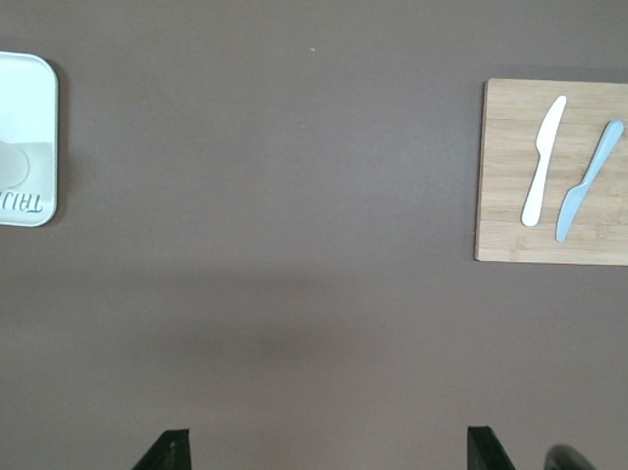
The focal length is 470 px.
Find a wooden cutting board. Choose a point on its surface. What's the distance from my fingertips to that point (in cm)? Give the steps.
Where the fingertips would meet: pixel (329, 435), depth ~ 16.4 cm
Wooden cutting board: pixel (617, 228), depth ~ 63.7 cm
Ahead = object depth - fingertip depth = 63.7 - 16.4 = 47.3 cm
Right of the fingertips ~ 36.2 cm
Down from the fingertips ~ -10.8 cm
Straight-line distance = sqrt(ahead**2 + right**2 + down**2) = sqrt(47.3**2 + 36.2**2 + (-10.8)**2) = 60.5 cm
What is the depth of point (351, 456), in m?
0.68
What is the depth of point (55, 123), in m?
0.61
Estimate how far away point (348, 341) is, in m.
0.66
